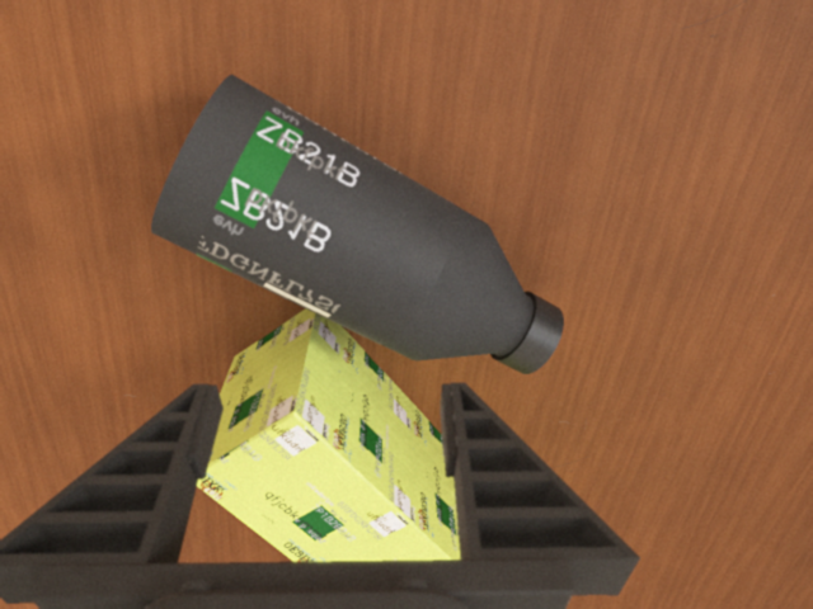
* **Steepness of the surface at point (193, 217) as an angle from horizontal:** 13 deg
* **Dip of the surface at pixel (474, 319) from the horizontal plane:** 32 deg
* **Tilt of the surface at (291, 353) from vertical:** 0 deg
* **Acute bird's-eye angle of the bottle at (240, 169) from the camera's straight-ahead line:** 56 deg
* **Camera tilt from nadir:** 30 deg
